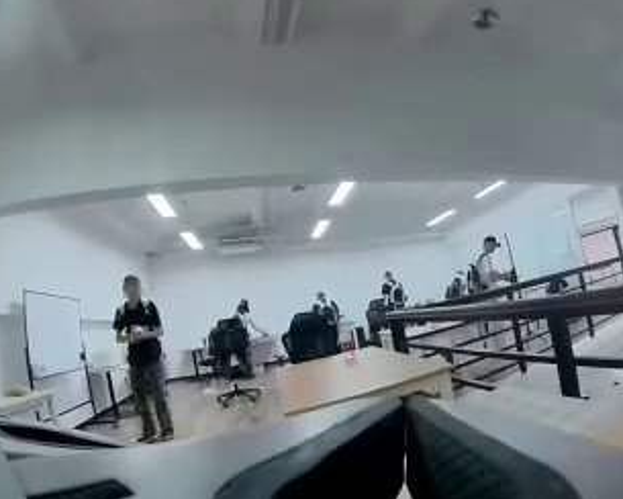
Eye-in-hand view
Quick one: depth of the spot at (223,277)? 6.93 metres
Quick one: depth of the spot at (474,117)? 2.66 metres
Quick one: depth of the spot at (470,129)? 2.64 metres
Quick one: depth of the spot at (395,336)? 2.22 metres
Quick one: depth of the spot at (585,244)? 3.80 metres
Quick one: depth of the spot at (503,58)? 2.59 metres
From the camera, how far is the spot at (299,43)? 2.51 metres
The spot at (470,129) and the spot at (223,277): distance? 5.79 metres
